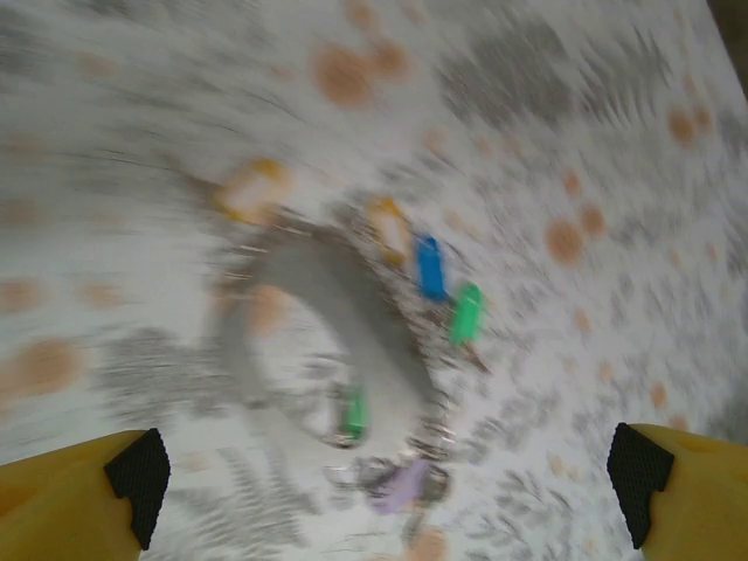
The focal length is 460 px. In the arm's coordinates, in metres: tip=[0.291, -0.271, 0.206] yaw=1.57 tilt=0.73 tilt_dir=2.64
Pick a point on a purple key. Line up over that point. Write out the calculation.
Purple key: at (402, 486)
Where the gripper would land: (255, 393)
Error right in the picture ≈ 0.095 m
Error up in the picture ≈ -0.063 m
Picture right, in the arm's axes = (cos(yaw), sin(yaw)) = (cos(1.57), sin(1.57)) = (0.001, 1.000)
Picture up, in the arm's axes = (-sin(yaw), cos(yaw)) = (-1.000, 0.001)
Move = error right × picture right + error up × picture up = 0.095 × (0.001, 1.000) + (-0.063) × (-1.000, 0.001) = (0.063, 0.095) m
Target = tip + move = (0.291, -0.271) + (0.063, 0.095) = (0.354, -0.176) m
Length of the move = √(0.063² + 0.095²) = 0.114 m
Lined up before moving (within 0.02 m)? 0.114 ≥ 0.02, so no
